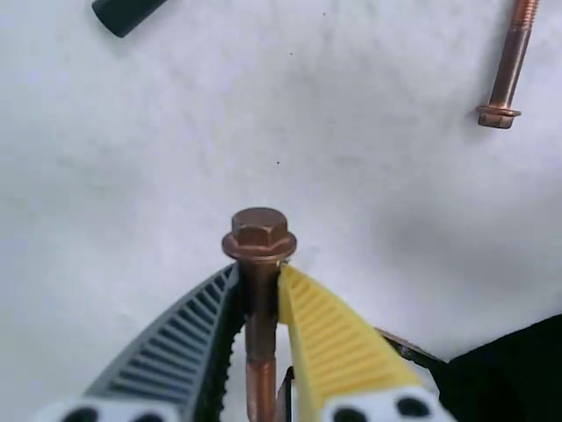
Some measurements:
nearest pick (the loose bolt at (x=504, y=70), pixel (x=244, y=243)):
pixel (x=244, y=243)
measured depth of the copper bolt at (x=258, y=236):
117 millimeters
pixel (x=535, y=260) distance to camera:
240 millimeters
